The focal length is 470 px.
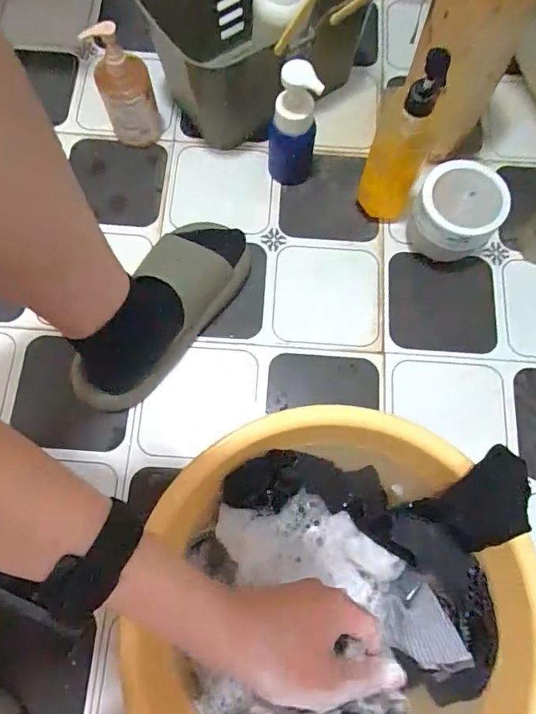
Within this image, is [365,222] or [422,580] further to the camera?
[365,222]

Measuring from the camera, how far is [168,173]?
0.67 metres

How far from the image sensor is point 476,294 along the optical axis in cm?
60.9

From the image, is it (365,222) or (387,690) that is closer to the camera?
(387,690)

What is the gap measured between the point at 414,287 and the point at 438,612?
1.263 feet

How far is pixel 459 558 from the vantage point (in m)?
0.44

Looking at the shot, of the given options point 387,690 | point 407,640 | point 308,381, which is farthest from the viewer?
point 308,381

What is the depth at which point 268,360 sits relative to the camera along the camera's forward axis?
0.58m

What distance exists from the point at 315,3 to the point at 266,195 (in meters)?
0.23

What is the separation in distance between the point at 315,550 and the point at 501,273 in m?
0.43

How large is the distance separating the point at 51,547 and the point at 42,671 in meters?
0.32

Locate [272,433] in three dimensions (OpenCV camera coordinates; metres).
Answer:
(0.004, 0.071, 0.431)

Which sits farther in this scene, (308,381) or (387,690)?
(308,381)

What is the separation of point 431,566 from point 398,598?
0.04m

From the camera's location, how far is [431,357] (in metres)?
0.58

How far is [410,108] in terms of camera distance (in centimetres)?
48.1

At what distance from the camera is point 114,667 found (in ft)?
1.63

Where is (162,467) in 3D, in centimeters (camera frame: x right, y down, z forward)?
(-12.2, 12.8, 54.1)

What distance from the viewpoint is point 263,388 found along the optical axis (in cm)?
58.1

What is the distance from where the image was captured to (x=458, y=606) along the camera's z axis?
428mm

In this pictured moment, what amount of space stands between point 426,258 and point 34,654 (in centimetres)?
63.9

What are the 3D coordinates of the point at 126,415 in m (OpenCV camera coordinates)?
(-0.168, 0.069, 0.555)

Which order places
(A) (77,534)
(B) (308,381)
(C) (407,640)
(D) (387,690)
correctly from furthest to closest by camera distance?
1. (B) (308,381)
2. (C) (407,640)
3. (D) (387,690)
4. (A) (77,534)
